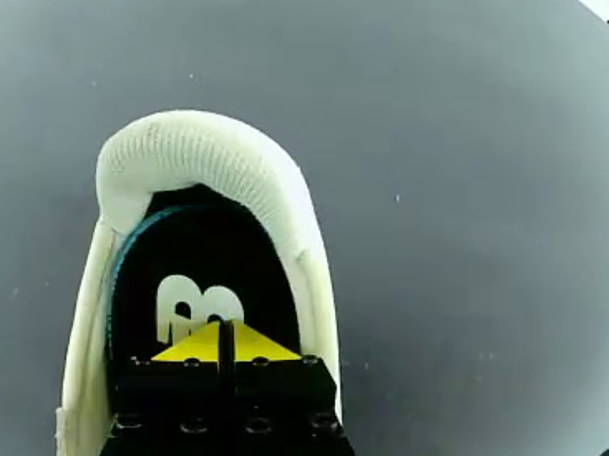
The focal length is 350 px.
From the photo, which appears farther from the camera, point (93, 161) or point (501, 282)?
point (501, 282)

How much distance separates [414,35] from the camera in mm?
224

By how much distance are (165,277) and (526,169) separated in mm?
246

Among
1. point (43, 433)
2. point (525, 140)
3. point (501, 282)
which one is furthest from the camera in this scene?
point (525, 140)

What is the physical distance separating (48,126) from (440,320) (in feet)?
0.854

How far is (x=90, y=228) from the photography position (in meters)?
0.162

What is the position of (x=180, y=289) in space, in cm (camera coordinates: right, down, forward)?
(-3.8, 2.0, 10.3)

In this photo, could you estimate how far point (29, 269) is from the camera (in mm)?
150

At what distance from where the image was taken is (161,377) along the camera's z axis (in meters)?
0.072

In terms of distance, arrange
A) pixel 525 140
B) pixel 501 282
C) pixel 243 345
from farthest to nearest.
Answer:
1. pixel 525 140
2. pixel 501 282
3. pixel 243 345

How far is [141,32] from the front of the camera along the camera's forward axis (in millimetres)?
187

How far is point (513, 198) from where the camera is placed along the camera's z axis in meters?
0.212

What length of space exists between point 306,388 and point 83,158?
6.81 inches

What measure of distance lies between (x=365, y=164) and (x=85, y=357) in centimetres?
16.6

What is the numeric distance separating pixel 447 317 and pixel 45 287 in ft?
0.738

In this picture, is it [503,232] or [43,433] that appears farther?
[503,232]

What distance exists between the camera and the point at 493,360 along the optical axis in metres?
0.190

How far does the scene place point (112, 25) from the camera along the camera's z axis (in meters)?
0.184

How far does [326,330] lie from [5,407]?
197mm

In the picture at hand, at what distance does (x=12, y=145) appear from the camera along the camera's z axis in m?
0.159

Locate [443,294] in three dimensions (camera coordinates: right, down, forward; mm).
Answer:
(82, 39, 190)

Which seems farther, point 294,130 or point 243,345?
point 294,130

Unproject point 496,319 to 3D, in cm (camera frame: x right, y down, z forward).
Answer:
(12.5, 5.9, 19.5)
